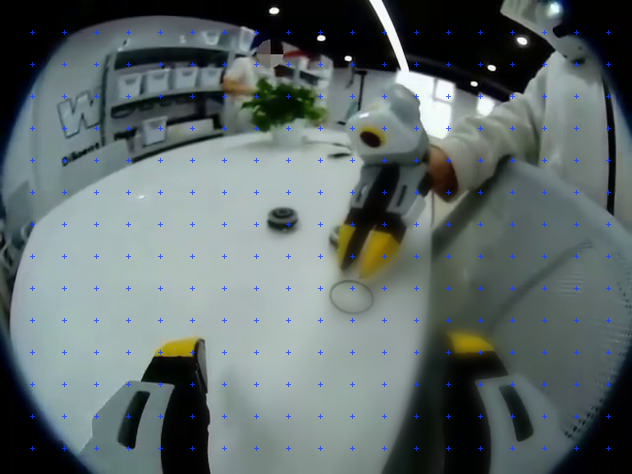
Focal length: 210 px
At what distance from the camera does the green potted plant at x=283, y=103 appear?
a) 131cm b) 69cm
b)
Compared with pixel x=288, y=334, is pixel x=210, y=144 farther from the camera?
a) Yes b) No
a)
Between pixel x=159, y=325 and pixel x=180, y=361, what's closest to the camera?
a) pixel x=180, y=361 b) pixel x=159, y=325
a)
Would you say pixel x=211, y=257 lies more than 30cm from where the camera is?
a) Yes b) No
b)
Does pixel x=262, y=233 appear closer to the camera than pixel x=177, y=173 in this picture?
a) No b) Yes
b)
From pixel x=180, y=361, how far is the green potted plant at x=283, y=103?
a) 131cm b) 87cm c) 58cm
b)
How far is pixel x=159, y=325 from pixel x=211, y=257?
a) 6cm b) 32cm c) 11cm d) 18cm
c)
